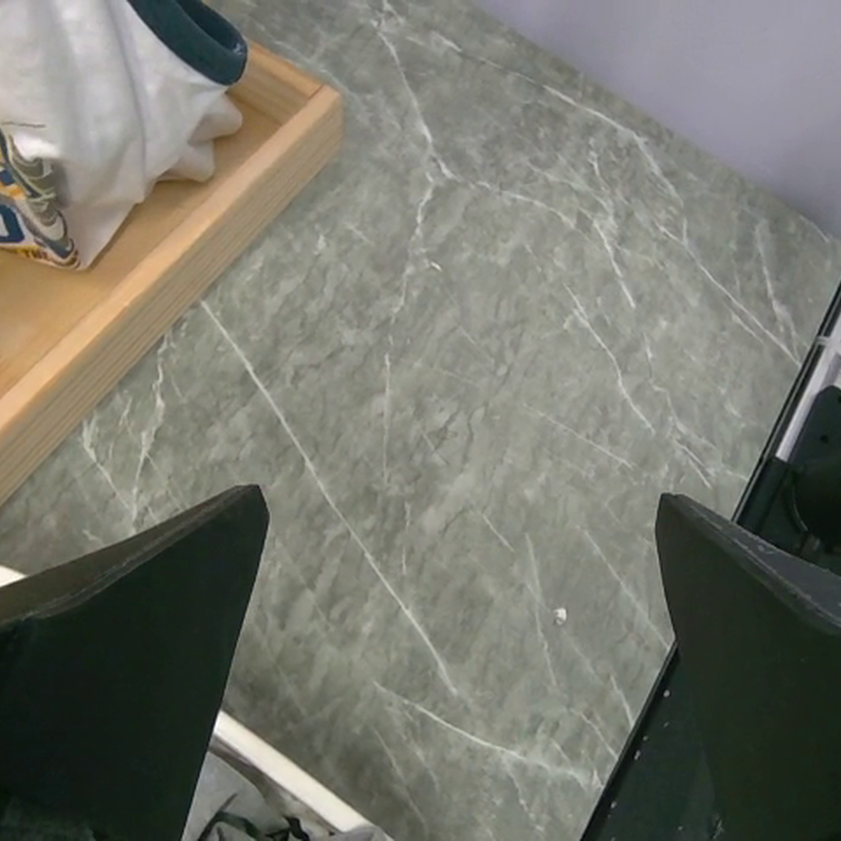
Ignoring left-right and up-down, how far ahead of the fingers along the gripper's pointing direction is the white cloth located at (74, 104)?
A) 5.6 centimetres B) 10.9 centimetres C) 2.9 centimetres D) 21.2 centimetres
D
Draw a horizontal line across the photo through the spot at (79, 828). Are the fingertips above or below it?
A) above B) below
A
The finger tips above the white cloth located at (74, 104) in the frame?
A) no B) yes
A
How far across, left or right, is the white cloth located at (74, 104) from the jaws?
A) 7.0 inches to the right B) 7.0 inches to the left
B
